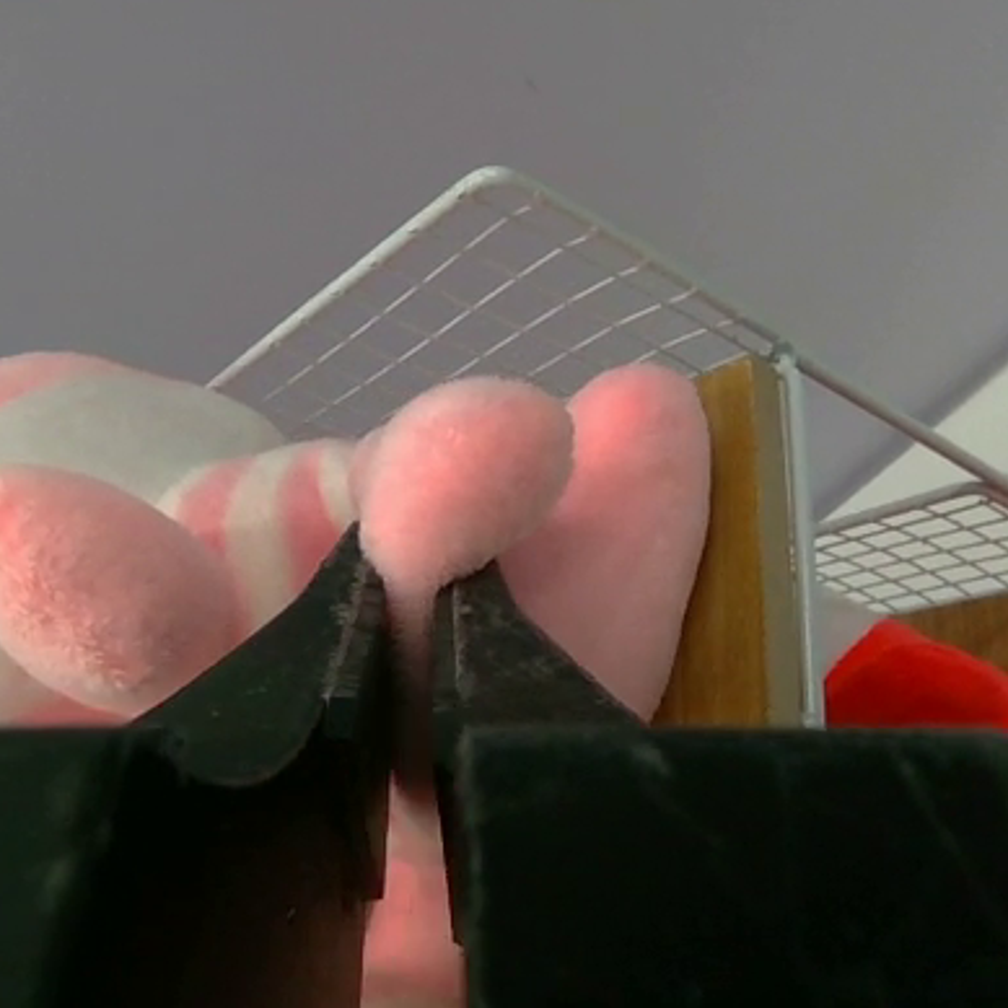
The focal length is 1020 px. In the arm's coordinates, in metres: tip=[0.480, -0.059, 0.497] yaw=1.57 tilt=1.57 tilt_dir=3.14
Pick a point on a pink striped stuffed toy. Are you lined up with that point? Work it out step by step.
Pink striped stuffed toy: pixel (58, 532)
Where the gripper would land, going straight down: (643, 635)
Gap right in the image ~ -0.017 m
Gap up in the image ~ -0.009 m, ignoring height (the point only appears above the landing spot because of the viewpoint)
Image right, in the arm's axes = (cos(yaw), sin(yaw)) = (cos(1.57), sin(1.57)) = (0.001, 1.000)
Image up, in the arm's axes = (-sin(yaw), cos(yaw)) = (-1.000, 0.001)
Move = gap right * image right + gap up * image up = -0.017 * (0.001, 1.000) + (-0.009) * (-1.000, 0.001) = (0.009, -0.017) m
Goal = tip + move = (0.480, -0.059) + (0.009, -0.017) = (0.489, -0.076) m
Distance to move = sqrt(0.009**2 + (-0.017)**2) = 0.019 m
Lined up (within 0.02 m)? 0.019 < 0.02, so yes
